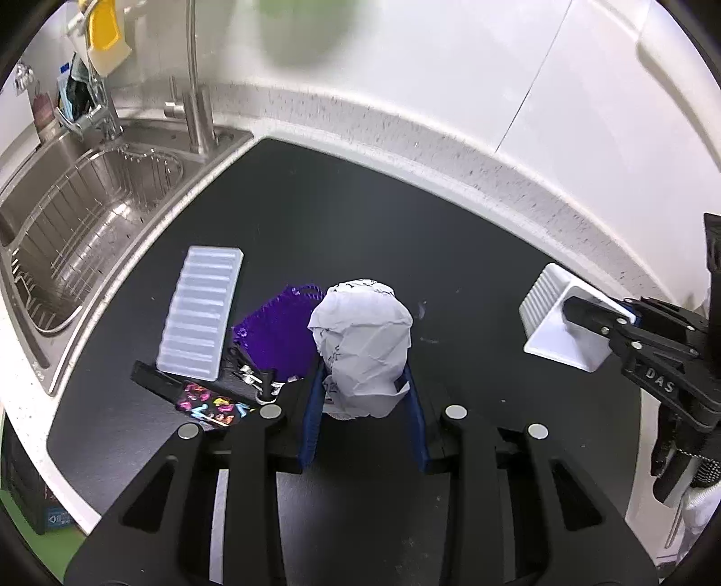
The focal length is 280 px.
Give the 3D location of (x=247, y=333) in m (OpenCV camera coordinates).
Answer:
(-0.078, 0.029, 0.178)

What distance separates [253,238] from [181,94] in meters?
0.231

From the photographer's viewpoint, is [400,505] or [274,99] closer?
[400,505]

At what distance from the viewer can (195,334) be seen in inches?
6.71

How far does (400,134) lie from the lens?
0.309 m

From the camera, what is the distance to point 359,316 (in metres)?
0.107

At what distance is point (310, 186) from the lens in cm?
27.8

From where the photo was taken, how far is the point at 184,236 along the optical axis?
8.68 inches

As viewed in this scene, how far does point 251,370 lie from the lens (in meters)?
0.173

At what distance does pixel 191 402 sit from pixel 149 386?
0.039 meters

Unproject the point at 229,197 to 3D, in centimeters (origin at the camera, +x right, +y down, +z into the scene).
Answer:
(-13.6, -9.8, 25.3)

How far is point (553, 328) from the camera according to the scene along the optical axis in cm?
14.7

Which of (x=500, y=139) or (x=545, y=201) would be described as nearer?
(x=500, y=139)

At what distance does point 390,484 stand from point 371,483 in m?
0.013

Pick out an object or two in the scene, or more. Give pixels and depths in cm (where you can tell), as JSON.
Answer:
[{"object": "crumpled white paper ball", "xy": [362, 342], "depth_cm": 10.5}, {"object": "faucet", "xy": [193, 103], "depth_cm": 23.0}, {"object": "steel sink", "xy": [77, 221]}, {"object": "translucent ice tray", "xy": [200, 311], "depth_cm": 18.0}, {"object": "black counter mat", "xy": [342, 234], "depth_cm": 25.3}]

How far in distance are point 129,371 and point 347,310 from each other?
0.188 metres

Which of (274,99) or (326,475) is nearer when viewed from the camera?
(326,475)

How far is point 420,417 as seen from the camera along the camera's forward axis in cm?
7.7
